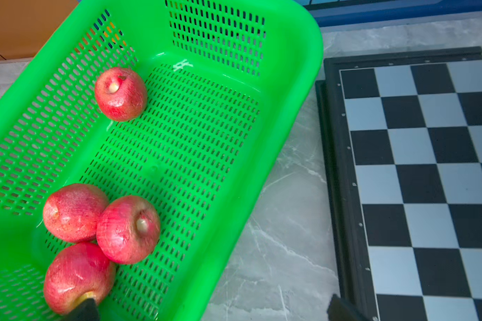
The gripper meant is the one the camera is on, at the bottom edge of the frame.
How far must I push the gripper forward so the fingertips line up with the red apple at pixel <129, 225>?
11.4 cm.
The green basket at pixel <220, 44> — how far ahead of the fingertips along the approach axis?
27.1 cm.
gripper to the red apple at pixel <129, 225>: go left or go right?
Left.
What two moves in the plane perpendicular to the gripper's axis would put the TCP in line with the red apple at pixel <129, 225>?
8.0 cm to the left / 4.7 cm down.
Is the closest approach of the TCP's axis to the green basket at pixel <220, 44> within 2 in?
No.
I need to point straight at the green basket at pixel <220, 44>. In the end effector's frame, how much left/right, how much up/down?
0.5 cm to the right / 9.5 cm up.
